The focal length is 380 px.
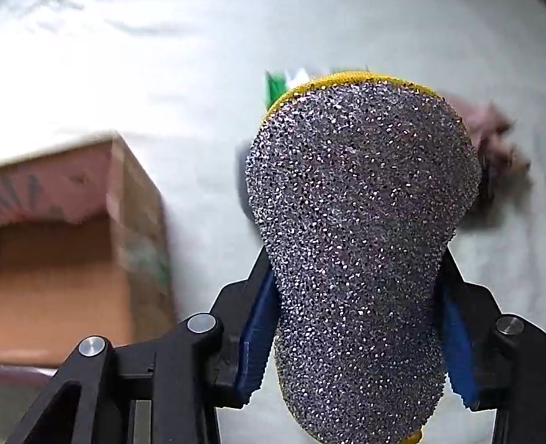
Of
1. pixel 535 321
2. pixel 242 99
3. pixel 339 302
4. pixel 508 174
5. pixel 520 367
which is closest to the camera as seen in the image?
pixel 520 367

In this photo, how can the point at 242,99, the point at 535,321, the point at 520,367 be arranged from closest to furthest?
the point at 520,367 → the point at 535,321 → the point at 242,99

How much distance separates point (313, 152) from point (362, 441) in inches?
3.28

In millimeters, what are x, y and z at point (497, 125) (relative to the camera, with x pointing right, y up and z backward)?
(196, 81, -286)

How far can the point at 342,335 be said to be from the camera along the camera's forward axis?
92 millimetres

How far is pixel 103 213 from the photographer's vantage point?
0.326m

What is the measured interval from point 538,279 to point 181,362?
12.14 inches

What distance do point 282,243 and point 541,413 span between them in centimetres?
6.8

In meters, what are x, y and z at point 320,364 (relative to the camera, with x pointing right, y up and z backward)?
(0.011, -0.038, -0.096)

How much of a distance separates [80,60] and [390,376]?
50.8 cm

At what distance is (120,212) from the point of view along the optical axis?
24.5cm

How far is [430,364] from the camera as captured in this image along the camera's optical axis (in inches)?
3.76

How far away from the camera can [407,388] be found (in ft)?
0.310

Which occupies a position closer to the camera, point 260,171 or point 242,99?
point 260,171

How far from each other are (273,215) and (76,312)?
286mm

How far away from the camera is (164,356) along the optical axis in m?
0.076

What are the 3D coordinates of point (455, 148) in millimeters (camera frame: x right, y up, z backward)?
(43, 17, -81)

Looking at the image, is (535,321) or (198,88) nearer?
(535,321)

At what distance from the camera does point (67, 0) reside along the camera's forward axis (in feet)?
1.586

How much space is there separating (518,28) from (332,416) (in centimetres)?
52.1

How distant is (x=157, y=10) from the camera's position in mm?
449

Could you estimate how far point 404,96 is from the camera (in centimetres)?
7.8

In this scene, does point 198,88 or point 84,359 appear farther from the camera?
point 198,88
